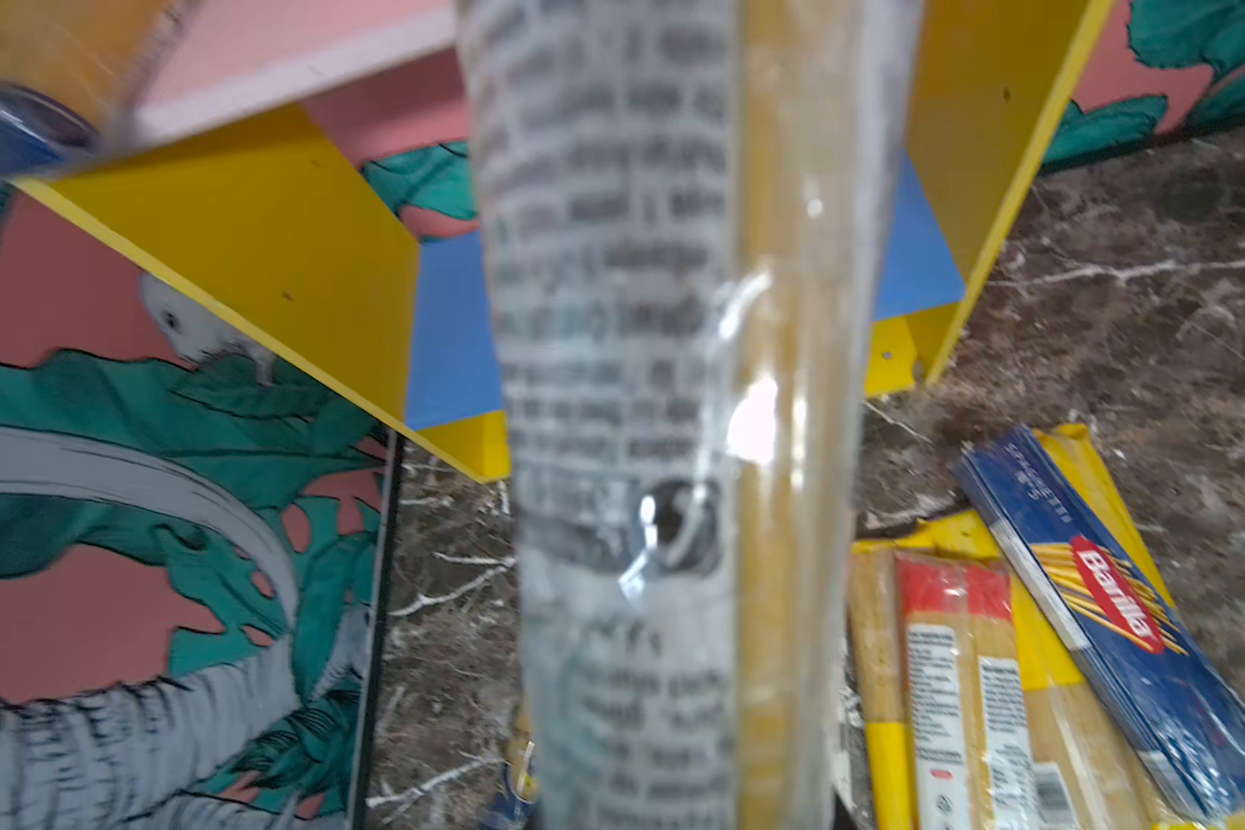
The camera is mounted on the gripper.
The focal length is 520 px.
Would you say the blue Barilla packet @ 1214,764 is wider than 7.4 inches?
No

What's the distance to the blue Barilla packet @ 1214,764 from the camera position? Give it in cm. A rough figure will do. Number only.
34

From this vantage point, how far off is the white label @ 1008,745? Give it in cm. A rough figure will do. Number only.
38

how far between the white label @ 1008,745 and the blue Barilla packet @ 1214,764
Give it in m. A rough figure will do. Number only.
0.12

